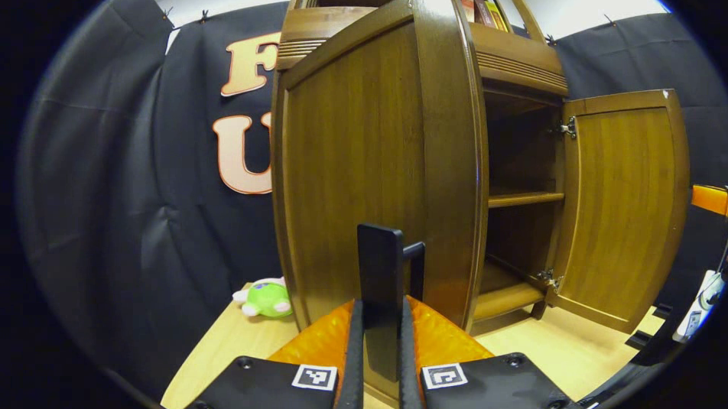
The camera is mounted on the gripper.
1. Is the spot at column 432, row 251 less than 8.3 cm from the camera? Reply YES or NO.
NO.
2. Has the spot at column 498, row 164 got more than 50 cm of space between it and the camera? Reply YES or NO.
YES.
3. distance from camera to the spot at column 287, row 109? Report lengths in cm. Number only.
30.9
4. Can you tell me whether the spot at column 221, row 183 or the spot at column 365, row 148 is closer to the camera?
spot at column 365, row 148
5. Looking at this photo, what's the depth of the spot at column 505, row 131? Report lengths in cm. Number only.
57.6
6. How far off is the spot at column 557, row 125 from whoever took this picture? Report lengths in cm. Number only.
37.5
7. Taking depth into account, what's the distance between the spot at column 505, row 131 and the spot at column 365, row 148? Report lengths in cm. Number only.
58.6
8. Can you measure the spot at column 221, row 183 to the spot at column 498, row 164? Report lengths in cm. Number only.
95.6
